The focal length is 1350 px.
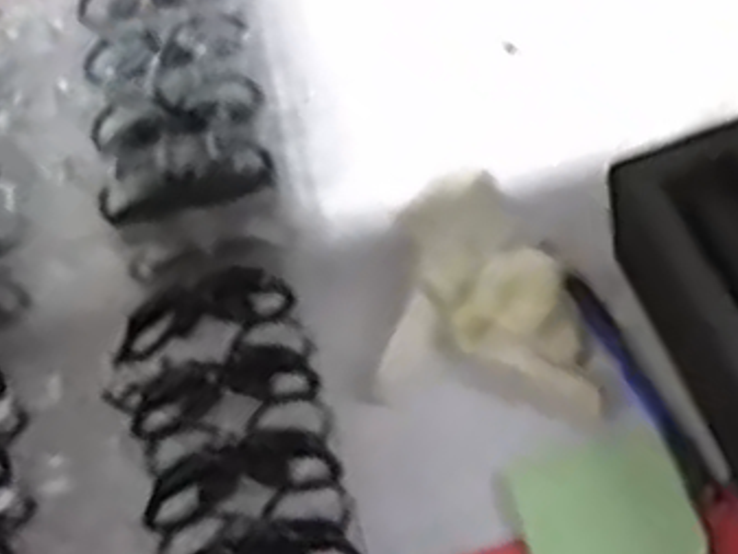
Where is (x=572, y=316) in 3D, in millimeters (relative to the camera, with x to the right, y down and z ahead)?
(103, 20, 676)

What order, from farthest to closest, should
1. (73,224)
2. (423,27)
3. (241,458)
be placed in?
1. (423,27)
2. (73,224)
3. (241,458)

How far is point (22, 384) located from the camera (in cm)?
67.4

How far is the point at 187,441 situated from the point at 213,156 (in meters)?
0.142

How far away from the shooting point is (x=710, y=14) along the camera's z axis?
32.43 inches

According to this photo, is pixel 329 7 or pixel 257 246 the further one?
pixel 329 7

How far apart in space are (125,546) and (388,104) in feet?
1.060

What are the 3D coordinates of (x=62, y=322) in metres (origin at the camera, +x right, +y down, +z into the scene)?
(-0.154, 0.023, 0.695)

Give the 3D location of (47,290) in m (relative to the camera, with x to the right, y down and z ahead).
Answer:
(-0.163, 0.007, 0.702)

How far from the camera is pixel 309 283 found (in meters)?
0.734

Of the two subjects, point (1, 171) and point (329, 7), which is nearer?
point (1, 171)

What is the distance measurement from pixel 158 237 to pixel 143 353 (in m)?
0.070

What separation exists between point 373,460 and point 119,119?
22.1 cm

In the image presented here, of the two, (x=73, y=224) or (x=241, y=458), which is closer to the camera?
(x=241, y=458)

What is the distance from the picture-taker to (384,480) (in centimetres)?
66.8

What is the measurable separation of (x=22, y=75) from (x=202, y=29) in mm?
96

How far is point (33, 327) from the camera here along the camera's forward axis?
69.0 centimetres

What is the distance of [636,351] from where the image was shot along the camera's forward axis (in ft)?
2.196

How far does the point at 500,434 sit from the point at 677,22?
30.7 cm

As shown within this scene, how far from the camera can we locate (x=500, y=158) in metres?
0.772

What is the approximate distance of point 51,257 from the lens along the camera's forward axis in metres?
0.700

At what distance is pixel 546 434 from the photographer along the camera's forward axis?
0.662 metres

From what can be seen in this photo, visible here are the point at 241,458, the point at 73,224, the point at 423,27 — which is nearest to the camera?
the point at 241,458
